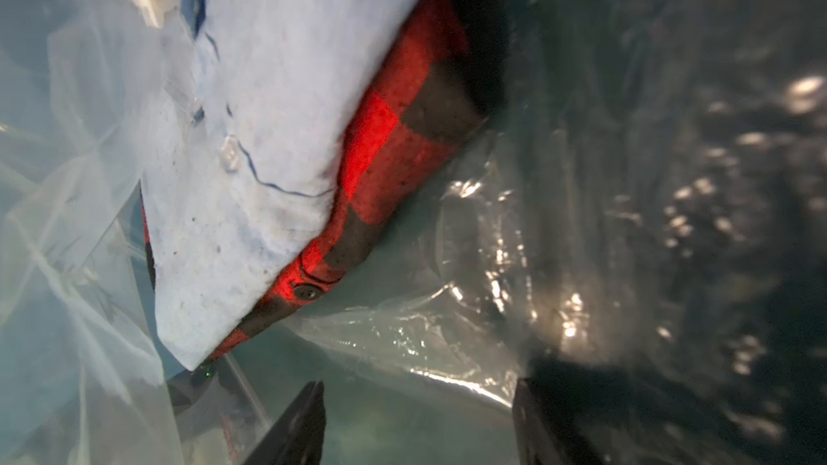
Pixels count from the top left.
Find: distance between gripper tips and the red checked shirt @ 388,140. Around 7 cm to the red checked shirt @ 388,140.
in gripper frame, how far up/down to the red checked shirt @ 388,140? The gripper's vertical error to the red checked shirt @ 388,140, expressed in its own frame, is 7 cm up.
